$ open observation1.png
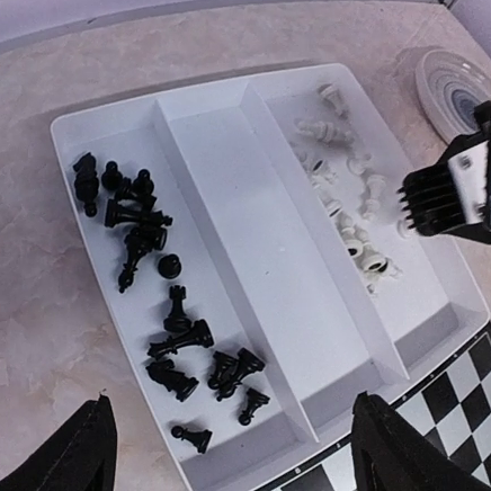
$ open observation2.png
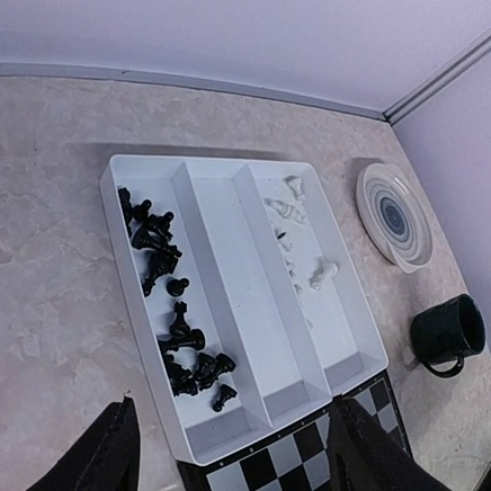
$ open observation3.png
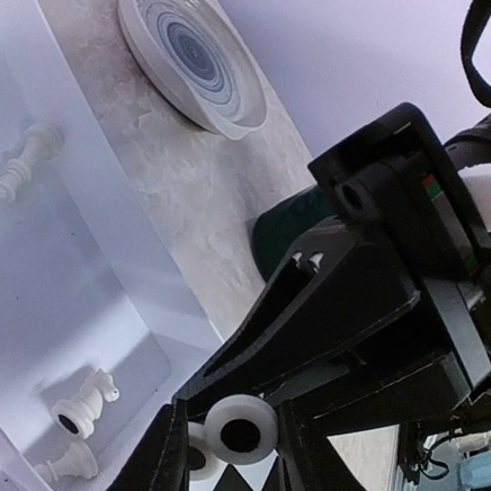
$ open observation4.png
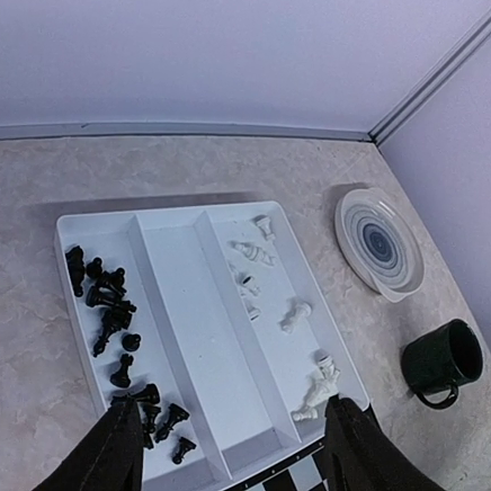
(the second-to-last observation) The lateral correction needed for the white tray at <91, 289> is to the left.
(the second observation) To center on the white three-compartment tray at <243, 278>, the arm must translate right.
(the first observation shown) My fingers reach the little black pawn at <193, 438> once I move 2 cm to the left, 13 cm down and 8 cm forward.
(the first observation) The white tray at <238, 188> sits 22 cm from the gripper's fingertips.
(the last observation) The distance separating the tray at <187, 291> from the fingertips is 31 cm.
